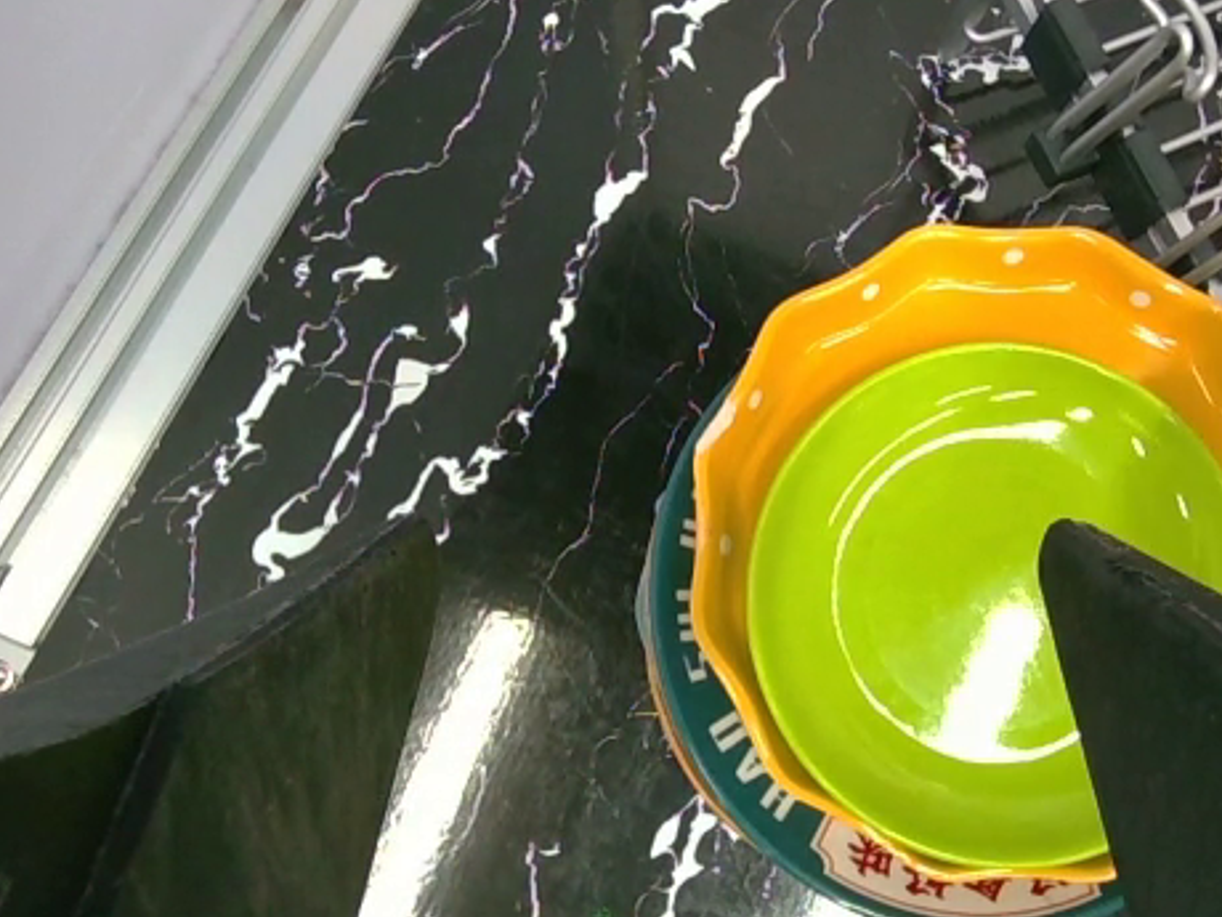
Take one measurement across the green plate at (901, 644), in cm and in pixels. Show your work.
Physical size ≈ 14.7 cm
Opposite edges: (849, 810), (1118, 376)
Size in pixels = √((1118 - 849)² + (810 - 376)²) = 511 px
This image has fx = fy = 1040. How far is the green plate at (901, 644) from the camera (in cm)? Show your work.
Distance from the camera = focal length · physical size / size in pixels = 1040 · 14.7 / 511 = 29.9 cm
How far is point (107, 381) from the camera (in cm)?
39.4
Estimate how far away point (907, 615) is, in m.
0.298
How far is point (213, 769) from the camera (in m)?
0.085
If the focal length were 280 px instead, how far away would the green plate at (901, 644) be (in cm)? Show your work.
Distance from the camera = focal length · physical size / size in pixels = 280 · 14.7 / 511 = 8.1 cm
